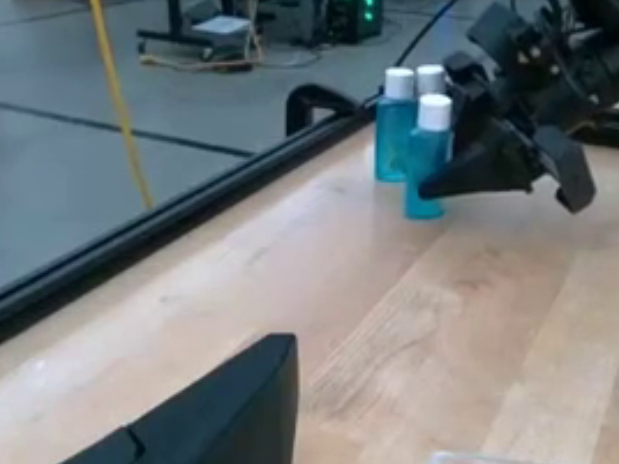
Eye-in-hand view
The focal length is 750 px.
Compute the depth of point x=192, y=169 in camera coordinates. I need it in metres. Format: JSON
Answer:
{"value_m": 3.09}
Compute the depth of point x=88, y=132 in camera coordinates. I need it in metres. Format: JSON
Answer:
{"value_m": 3.55}
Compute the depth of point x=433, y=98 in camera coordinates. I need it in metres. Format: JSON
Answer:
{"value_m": 0.52}
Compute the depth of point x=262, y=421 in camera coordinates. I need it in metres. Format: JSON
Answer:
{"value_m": 0.09}
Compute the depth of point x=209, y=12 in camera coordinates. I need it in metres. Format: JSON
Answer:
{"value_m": 5.28}
